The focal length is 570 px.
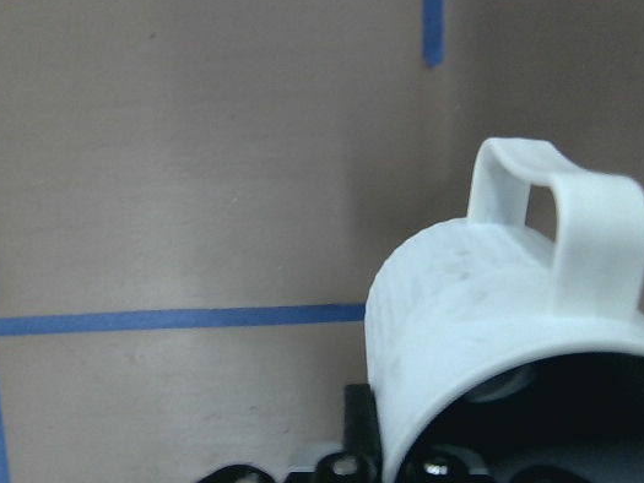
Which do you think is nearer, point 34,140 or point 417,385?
point 417,385

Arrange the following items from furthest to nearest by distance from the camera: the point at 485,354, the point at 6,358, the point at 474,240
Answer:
the point at 6,358 > the point at 474,240 > the point at 485,354

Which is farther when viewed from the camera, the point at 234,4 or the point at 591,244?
the point at 234,4

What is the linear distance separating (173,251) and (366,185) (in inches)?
4.16

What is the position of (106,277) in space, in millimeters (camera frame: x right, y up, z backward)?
(-114, -19, -301)

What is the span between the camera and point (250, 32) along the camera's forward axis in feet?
0.904

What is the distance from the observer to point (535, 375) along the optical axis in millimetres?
200

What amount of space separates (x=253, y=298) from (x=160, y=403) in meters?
0.080

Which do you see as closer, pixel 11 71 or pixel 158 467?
pixel 11 71

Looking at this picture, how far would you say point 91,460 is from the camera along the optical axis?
1.039 feet

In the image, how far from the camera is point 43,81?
281mm

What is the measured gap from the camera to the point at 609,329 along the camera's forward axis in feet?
0.417

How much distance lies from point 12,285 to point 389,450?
0.828 feet

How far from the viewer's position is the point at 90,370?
1.011ft

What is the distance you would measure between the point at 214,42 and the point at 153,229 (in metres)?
0.099

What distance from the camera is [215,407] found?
30.8 centimetres

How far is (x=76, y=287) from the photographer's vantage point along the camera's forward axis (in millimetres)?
303

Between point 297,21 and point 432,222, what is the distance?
0.391 ft

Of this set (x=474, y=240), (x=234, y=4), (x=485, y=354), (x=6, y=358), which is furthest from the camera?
(x=6, y=358)

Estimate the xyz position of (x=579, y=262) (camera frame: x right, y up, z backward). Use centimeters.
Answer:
(5.7, -0.5, -12.6)

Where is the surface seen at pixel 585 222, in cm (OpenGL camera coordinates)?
(5.7, 0.4, -12.3)

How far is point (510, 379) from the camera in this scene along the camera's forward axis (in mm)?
203

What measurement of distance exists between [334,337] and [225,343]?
58 mm
